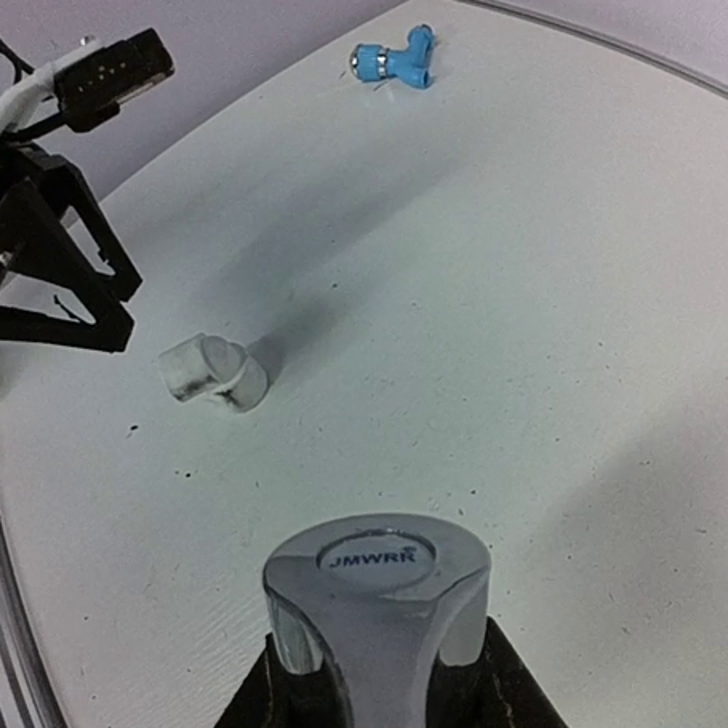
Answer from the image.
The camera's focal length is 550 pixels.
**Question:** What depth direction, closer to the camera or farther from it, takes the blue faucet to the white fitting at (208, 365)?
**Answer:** closer

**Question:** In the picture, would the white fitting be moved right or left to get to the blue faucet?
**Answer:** right

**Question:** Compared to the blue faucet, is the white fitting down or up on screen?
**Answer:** down

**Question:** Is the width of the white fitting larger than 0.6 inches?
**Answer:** yes

